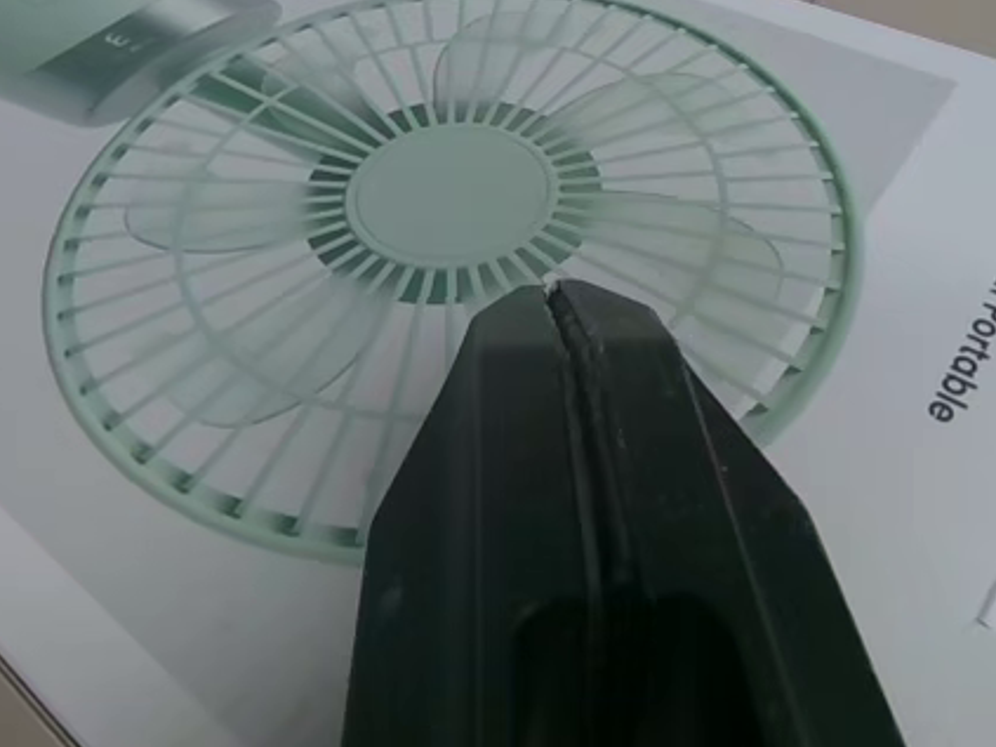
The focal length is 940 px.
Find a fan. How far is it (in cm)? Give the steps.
Pixel: (279, 248)
Edges: (54, 370), (824, 141)
Apparent size = sqrt((824 - 54)**2 + (370 - 141)**2) = 803 px
Real size ~ 10.9 cm
Depth = focal length * real size / apparent size = 940 * 10.9 / 803 = 12.8 cm
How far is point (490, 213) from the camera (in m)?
0.130
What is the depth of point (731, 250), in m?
0.123
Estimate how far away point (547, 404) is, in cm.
7.5
